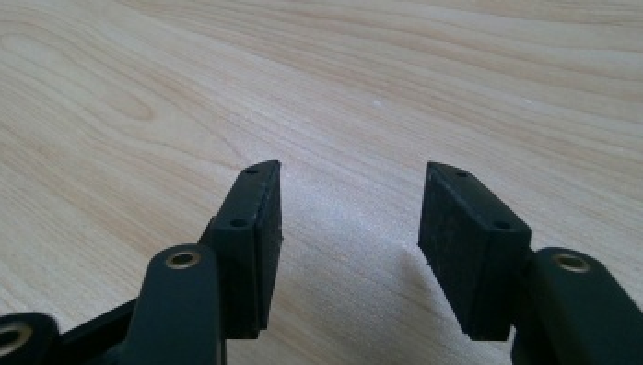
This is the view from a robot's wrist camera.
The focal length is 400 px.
Depth of the surface at <168, 255> from the viewer? Round it. Write numbers in words.
Seven centimetres
How much distance separates the camera from the surface at <642, 133>? Round it. Write numbers in words.
Fourteen centimetres
The surface at <384, 310> nearer to the lens than the surface at <345, 54>? Answer yes or no.
Yes
From where the camera stands, is the surface at <408, 279> or the surface at <168, 76> closer?
The surface at <408, 279>
